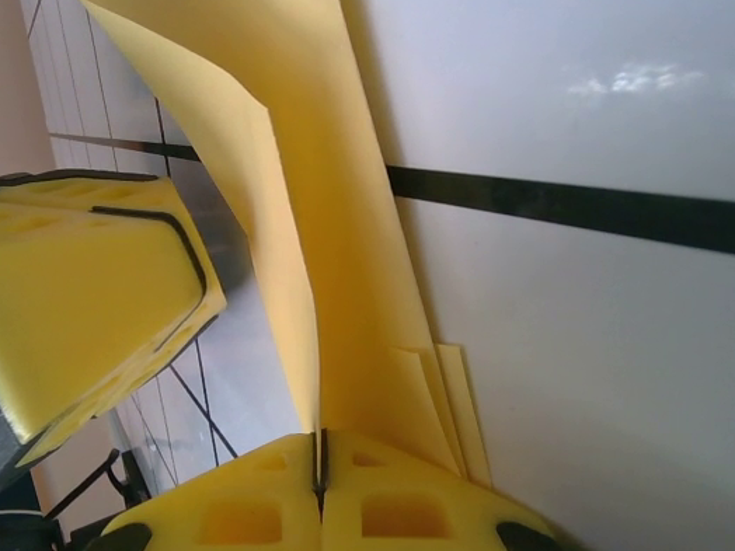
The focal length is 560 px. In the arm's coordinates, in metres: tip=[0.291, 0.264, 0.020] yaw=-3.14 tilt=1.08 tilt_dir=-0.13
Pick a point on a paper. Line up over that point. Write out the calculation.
Paper: pixel (282, 128)
Going straight down, the gripper lands at: (373, 444)
Error right in the image ≈ -0.018 m
Error up in the image ≈ 0.053 m
Image right, in the arm's axes = (cos(yaw), sin(yaw)) = (cos(-3.14), sin(-3.14)) = (-1.000, -0.002)
Image up, in the arm's axes = (-sin(yaw), cos(yaw)) = (0.002, -1.000)
Move = error right × image right + error up × image up = -0.018 × (-1.000, -0.002) + 0.053 × (0.002, -1.000) = (0.018, -0.053) m
New position = tip + move = (0.291, 0.264) + (0.018, -0.053) = (0.309, 0.211) m
Length of the move = √(0.018² + (-0.053)²) = 0.056 m
Lined up already (within 0.02 m)? 0.056 ≥ 0.02, so no
